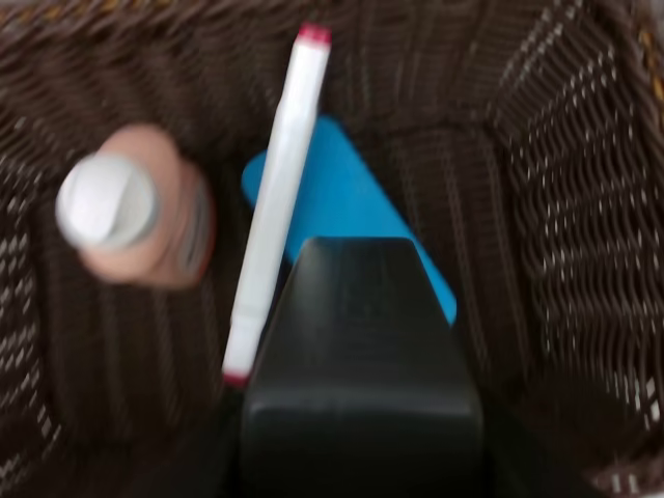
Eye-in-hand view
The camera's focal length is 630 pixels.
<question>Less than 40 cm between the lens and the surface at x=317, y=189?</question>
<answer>yes</answer>
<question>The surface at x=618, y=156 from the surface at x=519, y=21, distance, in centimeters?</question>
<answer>6.7 cm</answer>
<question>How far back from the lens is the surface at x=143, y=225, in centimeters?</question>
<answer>19.6 cm</answer>
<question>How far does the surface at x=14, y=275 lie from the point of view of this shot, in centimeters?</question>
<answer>29.1 cm</answer>
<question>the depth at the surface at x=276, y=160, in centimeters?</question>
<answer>24.4 cm</answer>
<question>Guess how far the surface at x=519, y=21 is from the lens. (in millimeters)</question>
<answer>254 mm</answer>
